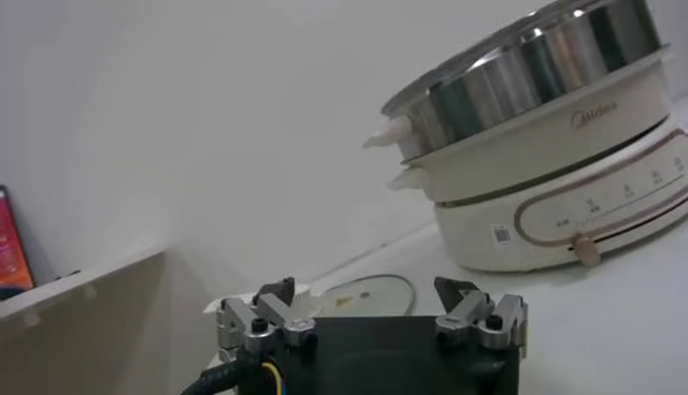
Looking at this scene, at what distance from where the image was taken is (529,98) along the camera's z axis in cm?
28.9

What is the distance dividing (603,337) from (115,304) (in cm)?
83.4

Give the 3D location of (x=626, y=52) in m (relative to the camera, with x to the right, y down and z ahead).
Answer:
(0.221, -0.119, 0.276)

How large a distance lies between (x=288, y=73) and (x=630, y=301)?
2.099 feet

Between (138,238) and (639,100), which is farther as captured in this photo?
(138,238)

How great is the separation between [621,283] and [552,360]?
9.6 cm

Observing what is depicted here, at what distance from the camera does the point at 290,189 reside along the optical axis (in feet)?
2.38

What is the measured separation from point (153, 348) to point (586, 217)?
819mm

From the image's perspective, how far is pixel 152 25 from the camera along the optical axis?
686 millimetres

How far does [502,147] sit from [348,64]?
1.561ft

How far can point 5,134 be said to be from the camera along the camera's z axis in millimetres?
702

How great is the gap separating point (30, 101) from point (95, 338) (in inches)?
19.64

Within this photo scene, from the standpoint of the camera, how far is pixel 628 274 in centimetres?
28.4

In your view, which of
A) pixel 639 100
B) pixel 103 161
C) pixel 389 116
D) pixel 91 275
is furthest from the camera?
pixel 103 161

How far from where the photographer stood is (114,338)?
2.441ft

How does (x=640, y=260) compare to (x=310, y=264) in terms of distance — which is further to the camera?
(x=310, y=264)

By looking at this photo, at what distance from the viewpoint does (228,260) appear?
2.423 ft

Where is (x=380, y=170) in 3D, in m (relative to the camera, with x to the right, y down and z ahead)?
(0.073, -0.068, 0.727)

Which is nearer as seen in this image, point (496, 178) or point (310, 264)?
point (496, 178)

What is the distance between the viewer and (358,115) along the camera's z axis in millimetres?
715

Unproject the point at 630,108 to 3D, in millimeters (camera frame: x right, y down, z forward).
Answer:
(229, -75, 281)

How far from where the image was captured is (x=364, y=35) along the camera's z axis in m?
0.70

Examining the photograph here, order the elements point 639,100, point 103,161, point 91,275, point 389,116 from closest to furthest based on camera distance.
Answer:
point 639,100 < point 389,116 < point 91,275 < point 103,161
